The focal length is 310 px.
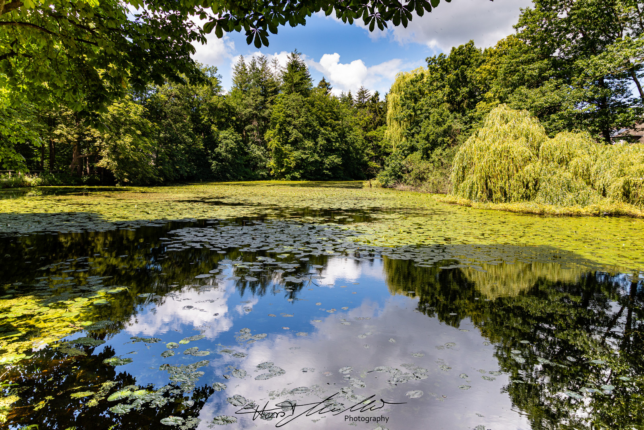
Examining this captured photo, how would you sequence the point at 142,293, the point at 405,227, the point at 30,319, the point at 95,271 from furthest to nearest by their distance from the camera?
1. the point at 405,227
2. the point at 95,271
3. the point at 142,293
4. the point at 30,319

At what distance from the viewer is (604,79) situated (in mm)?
17344

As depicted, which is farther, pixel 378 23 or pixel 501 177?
pixel 501 177

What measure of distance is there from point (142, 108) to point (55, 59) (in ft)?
81.2

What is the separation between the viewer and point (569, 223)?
1038 centimetres

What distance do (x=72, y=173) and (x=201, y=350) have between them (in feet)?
93.2

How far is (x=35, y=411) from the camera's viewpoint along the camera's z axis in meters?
2.05

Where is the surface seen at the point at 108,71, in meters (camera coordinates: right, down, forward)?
(-3.96, -2.65, 5.78)

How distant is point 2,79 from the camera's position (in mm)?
6398

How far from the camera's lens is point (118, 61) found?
17.5 feet

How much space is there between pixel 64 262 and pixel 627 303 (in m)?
8.73

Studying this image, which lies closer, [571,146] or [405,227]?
[405,227]

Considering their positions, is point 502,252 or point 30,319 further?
point 502,252

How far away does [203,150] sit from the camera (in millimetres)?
39531

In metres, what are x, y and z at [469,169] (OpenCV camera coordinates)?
(6.84, -2.11, 14.45)

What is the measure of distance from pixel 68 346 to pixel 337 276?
11.7 ft

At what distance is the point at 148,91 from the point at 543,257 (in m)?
34.9

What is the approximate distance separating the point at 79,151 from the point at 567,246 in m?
29.9

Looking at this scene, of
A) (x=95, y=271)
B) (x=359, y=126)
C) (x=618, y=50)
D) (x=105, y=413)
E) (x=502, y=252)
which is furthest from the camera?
(x=359, y=126)

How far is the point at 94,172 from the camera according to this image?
25.9m

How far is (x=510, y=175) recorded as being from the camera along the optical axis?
43.1ft

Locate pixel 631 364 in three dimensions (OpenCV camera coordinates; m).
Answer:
(2.76, 1.33, 2.78)

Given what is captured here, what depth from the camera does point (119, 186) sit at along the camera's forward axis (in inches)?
979
